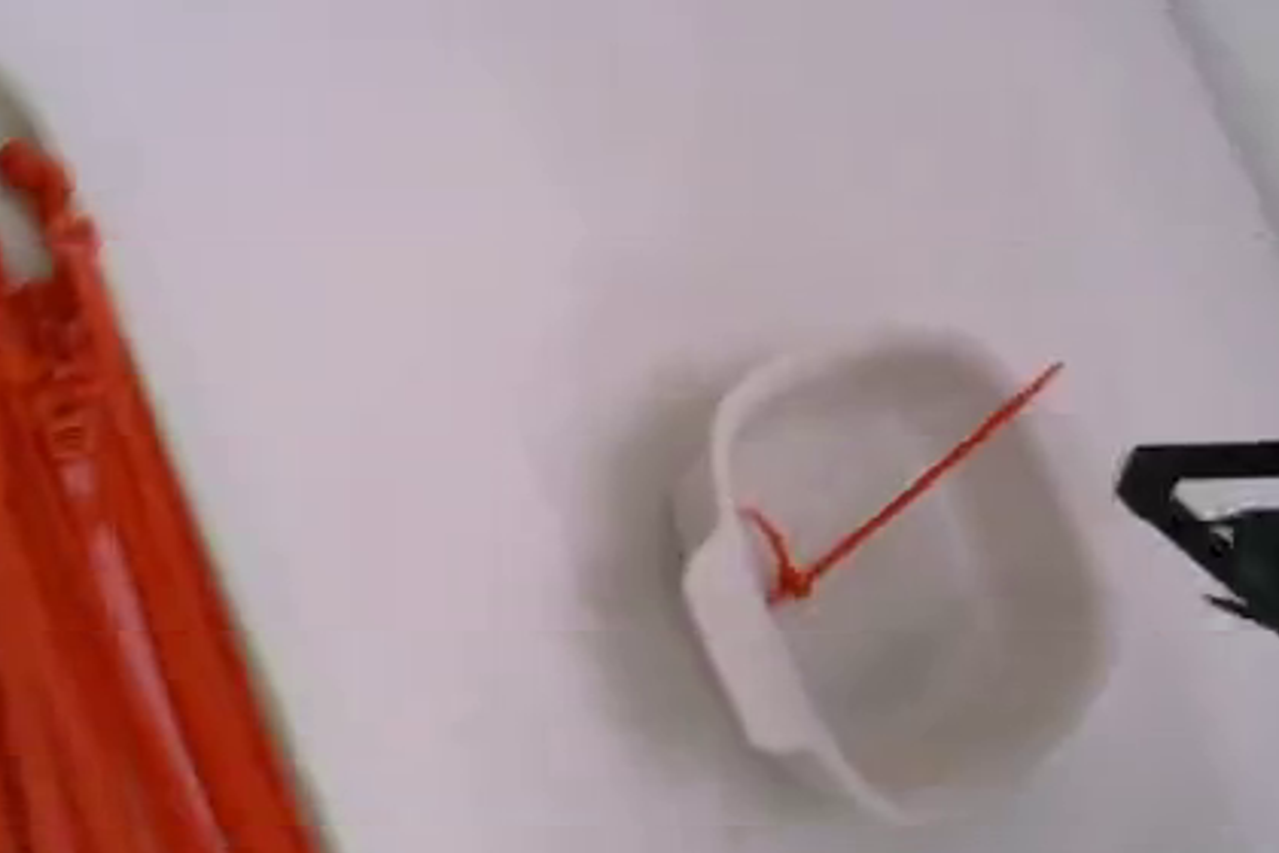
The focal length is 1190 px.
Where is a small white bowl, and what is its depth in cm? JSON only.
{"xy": [939, 662], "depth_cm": 42.4}
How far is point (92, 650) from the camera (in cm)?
23.6
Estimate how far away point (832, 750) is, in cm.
31.8
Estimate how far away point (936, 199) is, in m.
0.543
